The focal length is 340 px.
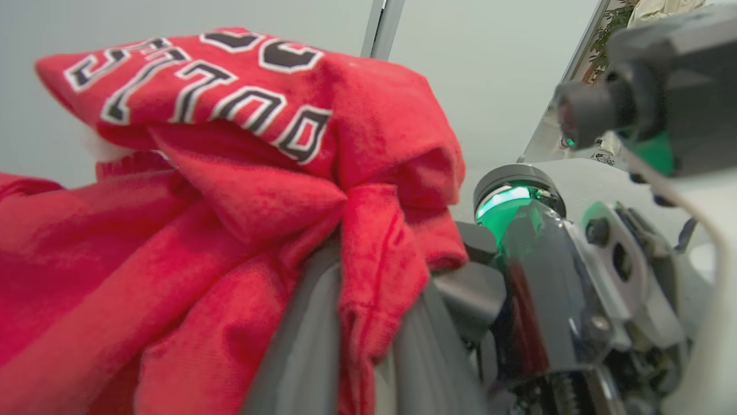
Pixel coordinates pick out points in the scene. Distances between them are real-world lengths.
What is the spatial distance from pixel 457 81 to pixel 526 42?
304mm

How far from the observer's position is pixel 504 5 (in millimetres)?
876

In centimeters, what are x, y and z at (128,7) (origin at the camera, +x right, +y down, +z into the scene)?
(-33.9, -28.3, 42.4)

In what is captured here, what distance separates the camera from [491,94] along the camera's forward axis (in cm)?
107.7

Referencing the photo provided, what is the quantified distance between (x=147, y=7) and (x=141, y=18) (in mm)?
17

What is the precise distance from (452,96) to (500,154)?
478 mm

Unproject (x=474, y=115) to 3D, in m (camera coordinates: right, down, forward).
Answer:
(0.350, -0.305, 1.090)

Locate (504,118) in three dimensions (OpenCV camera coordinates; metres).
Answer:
(0.494, -0.325, 1.209)

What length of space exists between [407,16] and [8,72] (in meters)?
0.710

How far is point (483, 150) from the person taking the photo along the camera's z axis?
1244mm

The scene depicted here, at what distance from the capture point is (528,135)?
139.9 centimetres

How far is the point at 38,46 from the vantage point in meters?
0.389

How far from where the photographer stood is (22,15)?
1.183 feet

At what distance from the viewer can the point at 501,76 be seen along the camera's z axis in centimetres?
105.1

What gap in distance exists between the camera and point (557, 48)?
1.153 metres

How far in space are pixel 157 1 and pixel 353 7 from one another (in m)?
0.353

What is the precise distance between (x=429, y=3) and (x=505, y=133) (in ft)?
2.238

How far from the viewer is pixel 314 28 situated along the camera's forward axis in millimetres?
611
